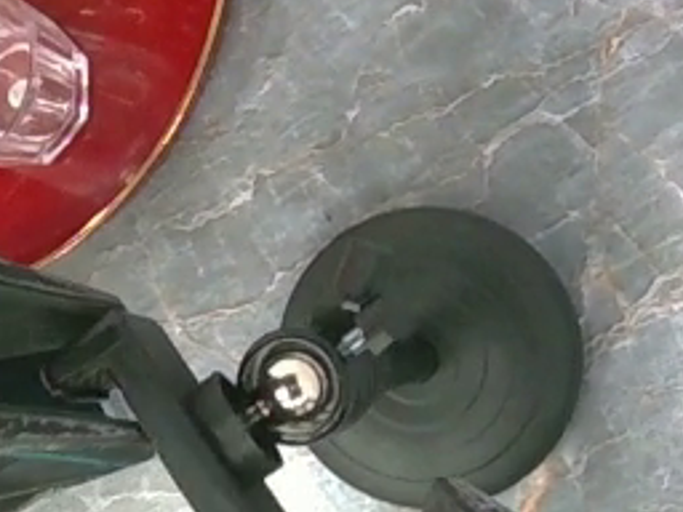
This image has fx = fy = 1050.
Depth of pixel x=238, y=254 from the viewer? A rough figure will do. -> About 43 centimeters.
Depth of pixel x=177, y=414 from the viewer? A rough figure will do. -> About 23 centimeters.
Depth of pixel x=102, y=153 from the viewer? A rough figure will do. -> About 44 centimeters.
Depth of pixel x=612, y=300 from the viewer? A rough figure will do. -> About 39 centimeters.
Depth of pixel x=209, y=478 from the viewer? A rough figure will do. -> About 22 centimeters.
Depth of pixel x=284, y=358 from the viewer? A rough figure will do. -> About 24 centimeters.
